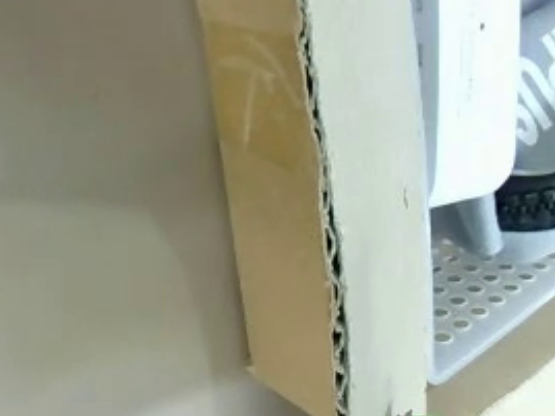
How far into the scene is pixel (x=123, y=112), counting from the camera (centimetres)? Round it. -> I'd estimate 26cm.
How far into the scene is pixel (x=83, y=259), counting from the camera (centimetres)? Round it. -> I'd estimate 27cm.
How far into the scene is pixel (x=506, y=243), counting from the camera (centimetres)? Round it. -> I'd estimate 32cm.
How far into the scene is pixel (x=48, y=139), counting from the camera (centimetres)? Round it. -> I'd estimate 25cm.
